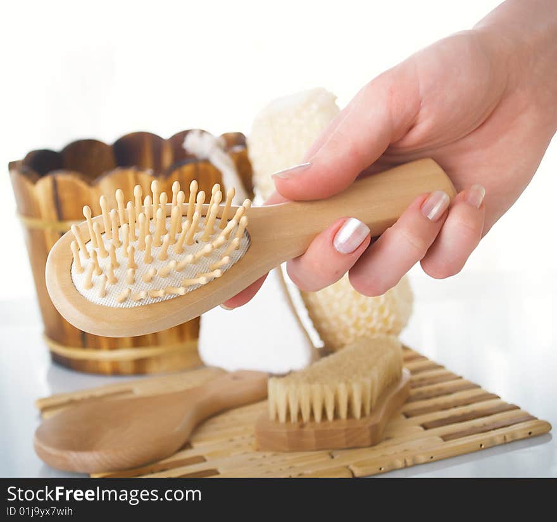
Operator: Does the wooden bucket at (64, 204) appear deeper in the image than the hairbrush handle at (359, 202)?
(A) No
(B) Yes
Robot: B
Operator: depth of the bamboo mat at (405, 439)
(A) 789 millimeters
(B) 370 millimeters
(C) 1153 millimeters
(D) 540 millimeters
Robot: D
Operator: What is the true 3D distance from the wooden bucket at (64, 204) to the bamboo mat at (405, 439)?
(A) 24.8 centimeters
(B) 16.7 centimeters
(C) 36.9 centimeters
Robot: A
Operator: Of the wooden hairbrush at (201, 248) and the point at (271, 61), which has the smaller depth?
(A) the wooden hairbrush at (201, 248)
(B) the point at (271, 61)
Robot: A
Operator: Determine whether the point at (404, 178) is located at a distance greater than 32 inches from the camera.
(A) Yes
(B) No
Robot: B
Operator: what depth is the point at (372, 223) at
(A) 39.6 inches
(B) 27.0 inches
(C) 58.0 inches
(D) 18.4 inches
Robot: D
